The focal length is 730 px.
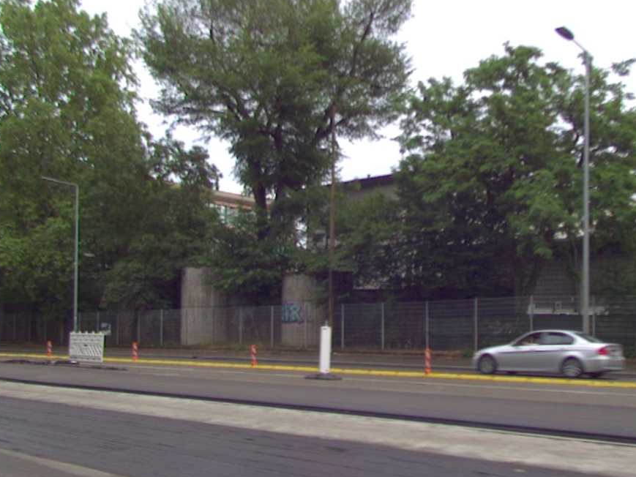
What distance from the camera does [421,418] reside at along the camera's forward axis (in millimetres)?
10510

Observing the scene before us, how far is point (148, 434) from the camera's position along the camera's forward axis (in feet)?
34.2

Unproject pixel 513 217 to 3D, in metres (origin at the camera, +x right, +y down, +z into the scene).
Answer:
(7.63, -0.79, 28.32)

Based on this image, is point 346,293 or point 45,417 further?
point 346,293

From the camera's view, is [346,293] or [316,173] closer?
[346,293]

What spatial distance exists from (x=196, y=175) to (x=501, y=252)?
2748 cm

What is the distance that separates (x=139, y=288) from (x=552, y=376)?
31.1 metres

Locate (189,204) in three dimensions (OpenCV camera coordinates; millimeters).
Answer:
(-9930, -2501, 57982)

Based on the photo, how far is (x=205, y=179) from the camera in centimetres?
5165

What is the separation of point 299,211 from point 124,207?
22609mm

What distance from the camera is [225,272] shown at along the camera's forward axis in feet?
137

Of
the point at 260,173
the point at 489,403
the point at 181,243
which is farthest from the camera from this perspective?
the point at 181,243

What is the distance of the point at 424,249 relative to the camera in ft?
101

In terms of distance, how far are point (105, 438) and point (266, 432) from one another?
2.29m

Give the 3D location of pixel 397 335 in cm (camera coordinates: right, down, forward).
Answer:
(366, 435, 3328)

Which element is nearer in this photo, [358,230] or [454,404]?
[454,404]

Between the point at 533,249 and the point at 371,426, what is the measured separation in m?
21.3

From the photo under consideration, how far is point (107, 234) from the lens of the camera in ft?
165

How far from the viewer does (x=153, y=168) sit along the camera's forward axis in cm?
4884

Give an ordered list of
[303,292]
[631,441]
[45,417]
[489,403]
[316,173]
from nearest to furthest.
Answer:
1. [631,441]
2. [489,403]
3. [45,417]
4. [303,292]
5. [316,173]

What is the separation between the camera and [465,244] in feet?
118

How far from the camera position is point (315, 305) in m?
36.3

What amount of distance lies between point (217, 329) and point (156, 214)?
57.3ft
